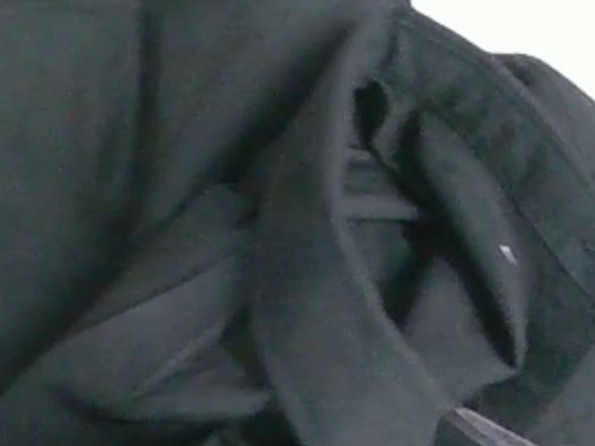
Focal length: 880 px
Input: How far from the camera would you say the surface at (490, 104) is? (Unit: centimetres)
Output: Depth: 34.0cm.
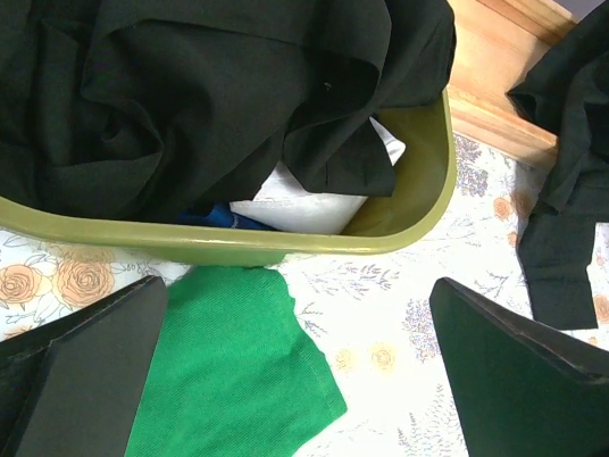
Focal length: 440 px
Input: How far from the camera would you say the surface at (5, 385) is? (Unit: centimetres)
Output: Depth: 6.9cm.
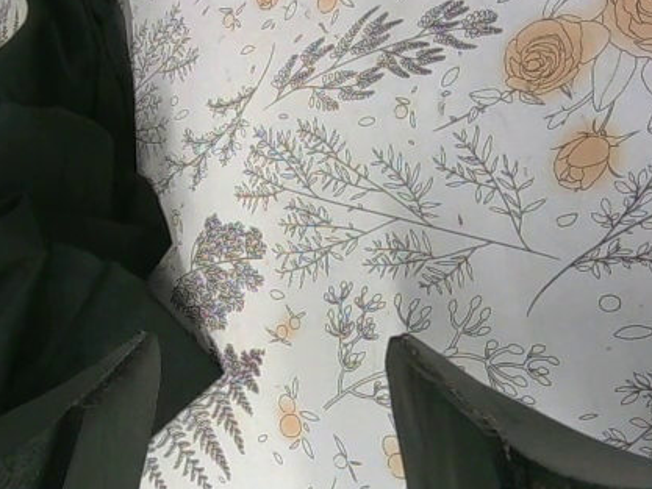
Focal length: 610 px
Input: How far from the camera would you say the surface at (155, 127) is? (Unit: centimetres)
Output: Depth: 35.2cm.
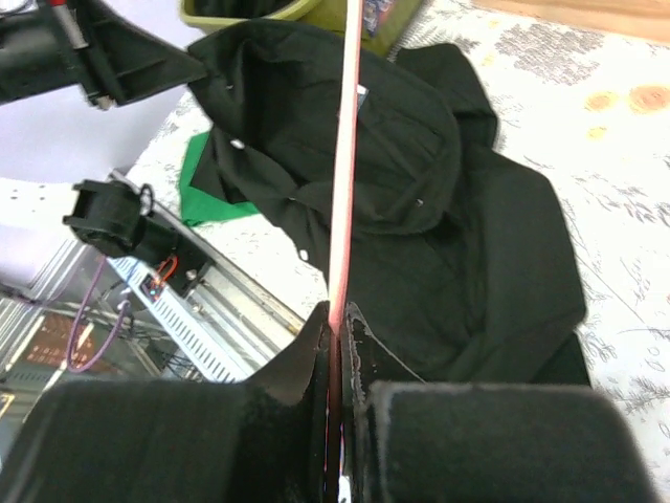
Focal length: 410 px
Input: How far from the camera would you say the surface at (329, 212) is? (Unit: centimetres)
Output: Depth: 38.7cm.
